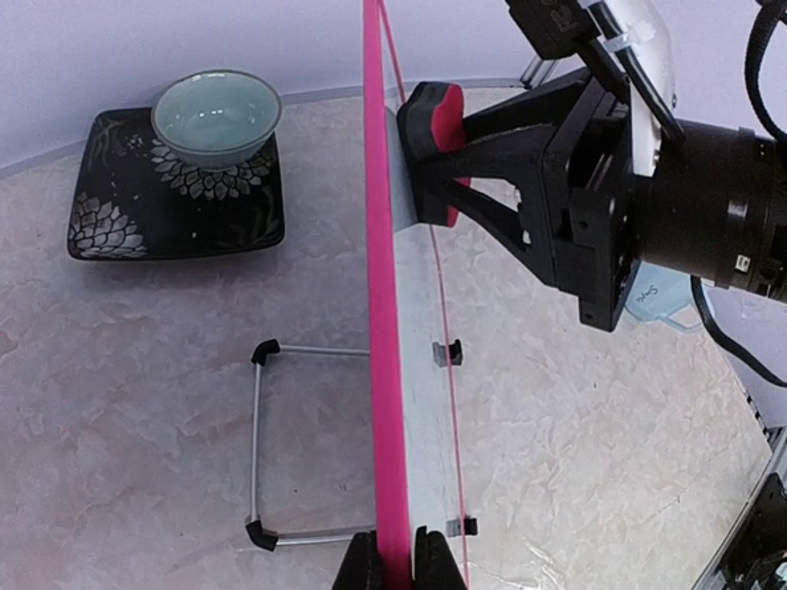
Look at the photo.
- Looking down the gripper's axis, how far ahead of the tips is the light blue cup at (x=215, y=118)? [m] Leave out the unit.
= 0.390
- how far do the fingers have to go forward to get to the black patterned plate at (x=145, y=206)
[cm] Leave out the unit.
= 32.2
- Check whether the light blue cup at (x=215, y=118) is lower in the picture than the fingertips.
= no
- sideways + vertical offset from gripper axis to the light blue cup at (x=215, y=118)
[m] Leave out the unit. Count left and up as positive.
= (0.172, 0.084)
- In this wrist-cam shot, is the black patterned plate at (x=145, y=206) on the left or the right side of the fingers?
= left
